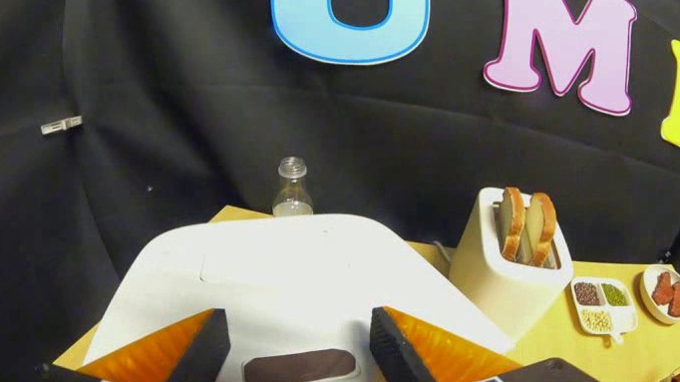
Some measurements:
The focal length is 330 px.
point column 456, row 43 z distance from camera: 47 centimetres
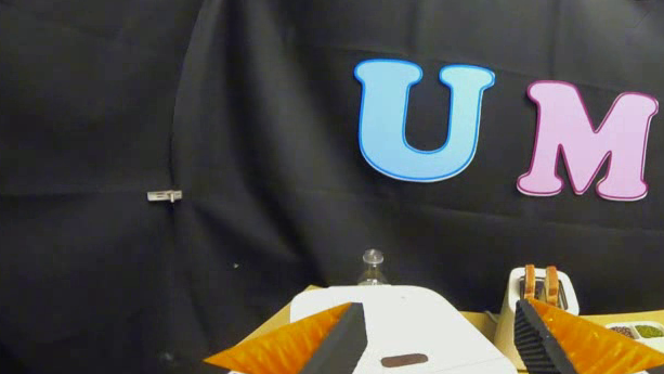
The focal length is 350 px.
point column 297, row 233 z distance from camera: 90 centimetres
